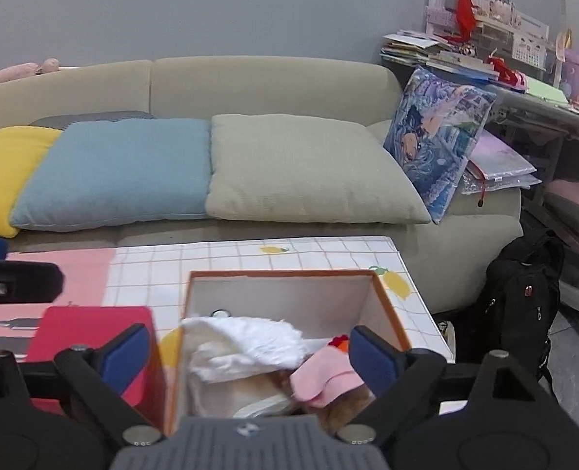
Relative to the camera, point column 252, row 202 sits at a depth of 64.8 centimeters.
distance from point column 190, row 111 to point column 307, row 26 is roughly 60.8 centimeters
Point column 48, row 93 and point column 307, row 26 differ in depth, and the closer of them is point column 48, row 93.
